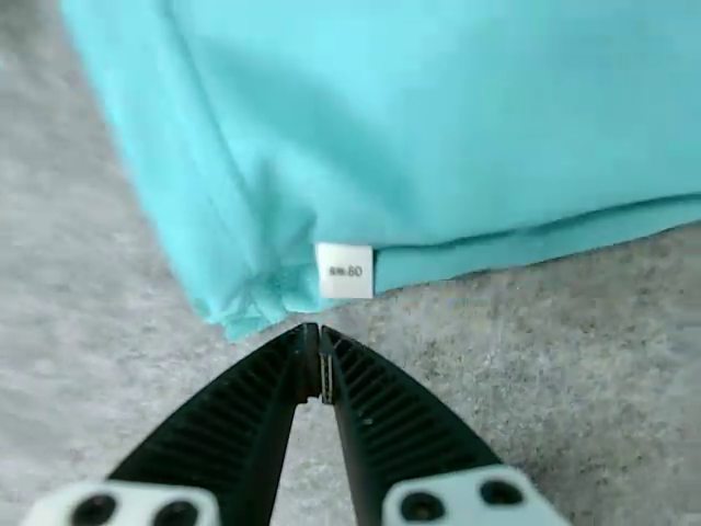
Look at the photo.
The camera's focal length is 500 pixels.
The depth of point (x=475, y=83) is 12 cm.
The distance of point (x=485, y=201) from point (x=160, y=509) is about 10 cm.
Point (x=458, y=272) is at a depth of 14 cm.
